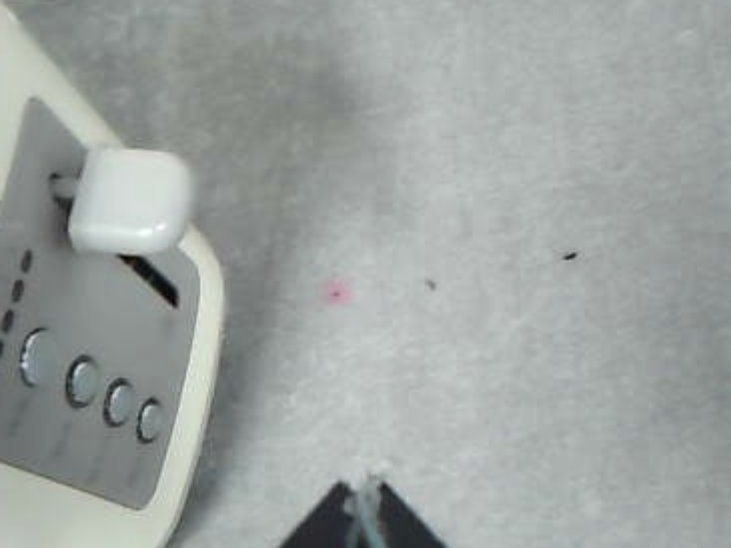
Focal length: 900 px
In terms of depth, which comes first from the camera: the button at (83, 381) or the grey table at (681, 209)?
The button is in front.

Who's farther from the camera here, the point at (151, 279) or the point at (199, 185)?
Looks like the point at (199, 185).

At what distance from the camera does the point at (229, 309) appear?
Close to 36.0 centimetres.

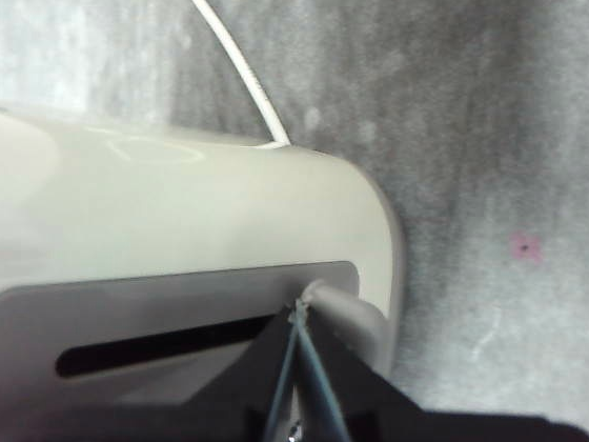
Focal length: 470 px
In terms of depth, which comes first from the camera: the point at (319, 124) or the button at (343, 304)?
The button at (343, 304) is in front.

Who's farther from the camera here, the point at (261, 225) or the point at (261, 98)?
Looks like the point at (261, 98).

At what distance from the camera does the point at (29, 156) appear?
Close to 11.3 centimetres.

